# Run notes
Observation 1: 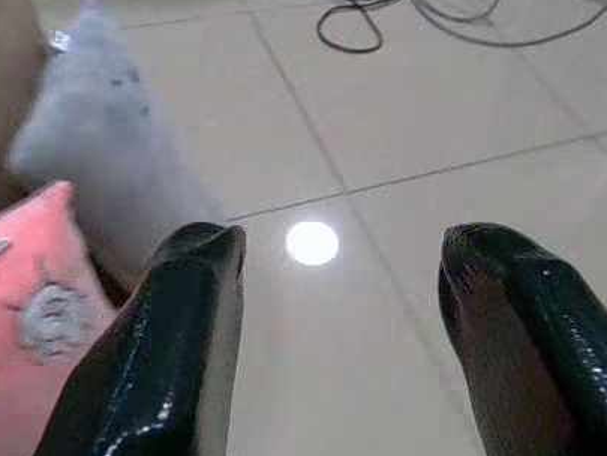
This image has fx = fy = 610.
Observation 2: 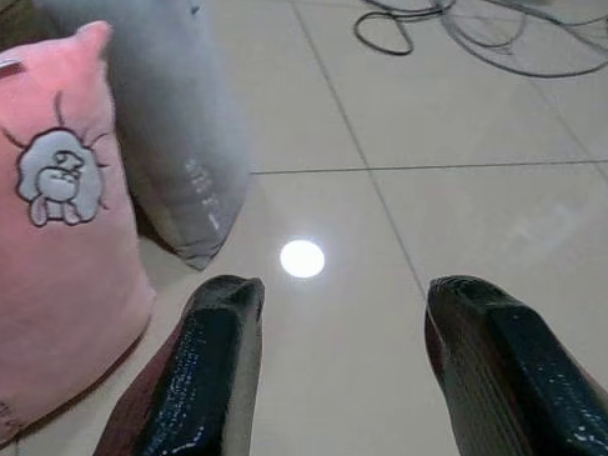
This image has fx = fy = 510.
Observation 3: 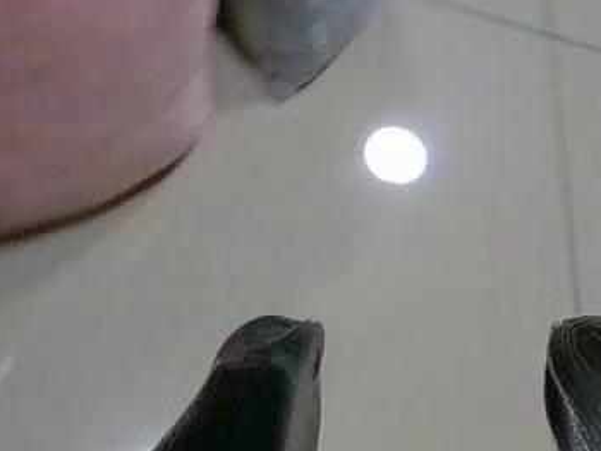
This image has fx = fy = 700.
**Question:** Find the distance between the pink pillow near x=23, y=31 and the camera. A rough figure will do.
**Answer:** Approximately 15 inches.

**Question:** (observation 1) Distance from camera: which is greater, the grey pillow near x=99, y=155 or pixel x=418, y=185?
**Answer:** Pixel x=418, y=185.

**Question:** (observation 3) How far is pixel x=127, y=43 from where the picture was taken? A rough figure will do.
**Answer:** Approximately 18 inches.

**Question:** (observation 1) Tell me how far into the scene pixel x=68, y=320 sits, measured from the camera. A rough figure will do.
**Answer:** Approximately 22 inches.

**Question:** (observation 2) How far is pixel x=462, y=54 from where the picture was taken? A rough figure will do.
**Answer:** Approximately 49 inches.

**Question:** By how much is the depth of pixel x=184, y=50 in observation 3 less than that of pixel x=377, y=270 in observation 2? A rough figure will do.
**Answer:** 11 inches.

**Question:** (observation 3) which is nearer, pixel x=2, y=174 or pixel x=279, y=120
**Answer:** Pixel x=2, y=174.

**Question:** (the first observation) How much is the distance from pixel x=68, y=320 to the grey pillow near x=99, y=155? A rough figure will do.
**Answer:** Approximately 7 inches.

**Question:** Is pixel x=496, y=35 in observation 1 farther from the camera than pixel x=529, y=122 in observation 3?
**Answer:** Yep.

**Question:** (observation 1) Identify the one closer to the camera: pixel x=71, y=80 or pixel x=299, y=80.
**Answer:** Pixel x=71, y=80.

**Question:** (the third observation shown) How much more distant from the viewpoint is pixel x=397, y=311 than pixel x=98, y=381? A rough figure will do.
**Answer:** Approximately 3 inches.

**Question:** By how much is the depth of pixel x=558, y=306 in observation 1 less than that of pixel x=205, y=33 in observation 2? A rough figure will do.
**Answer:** 22 inches.

